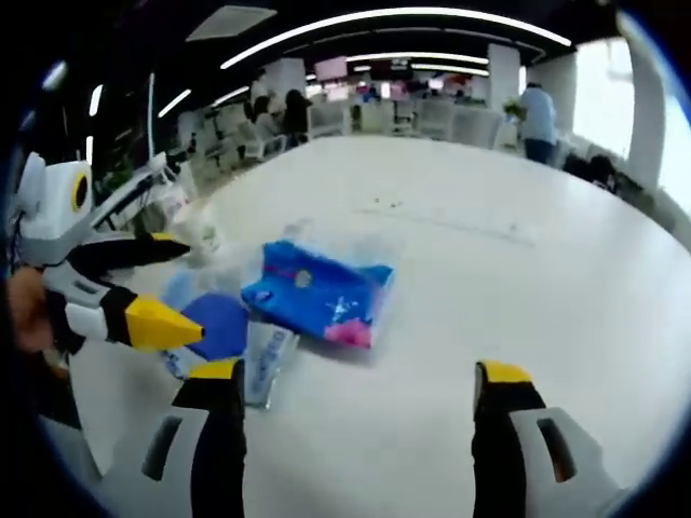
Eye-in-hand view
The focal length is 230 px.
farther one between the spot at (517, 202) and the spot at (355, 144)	The spot at (355, 144)
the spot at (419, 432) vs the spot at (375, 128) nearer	The spot at (419, 432)
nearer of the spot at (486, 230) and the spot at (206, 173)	The spot at (486, 230)
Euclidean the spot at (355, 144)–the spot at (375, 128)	3701 mm
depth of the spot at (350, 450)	119 mm
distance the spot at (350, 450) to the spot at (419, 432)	50 mm
